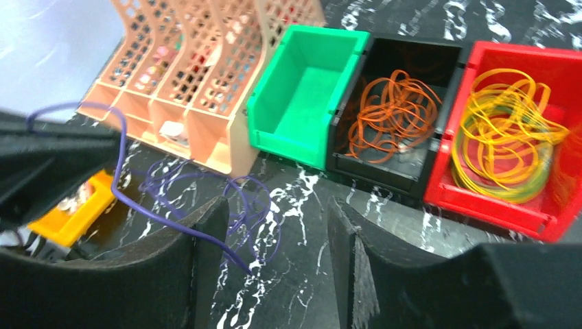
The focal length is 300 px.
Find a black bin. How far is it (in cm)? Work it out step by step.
Location: (431, 58)
Edges: (369, 182), (417, 37)
Size in the image = √((417 - 369)² + (182 - 37)²) = 153 px
True size ≈ 18.1 cm
Depth = focal length × true size / size in the image = 300 × 18.1 / 153 = 35.5 cm
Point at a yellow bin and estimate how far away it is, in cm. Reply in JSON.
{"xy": [61, 226], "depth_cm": 50.5}
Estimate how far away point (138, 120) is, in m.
0.505
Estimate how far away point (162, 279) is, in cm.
7.1
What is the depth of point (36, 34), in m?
0.621
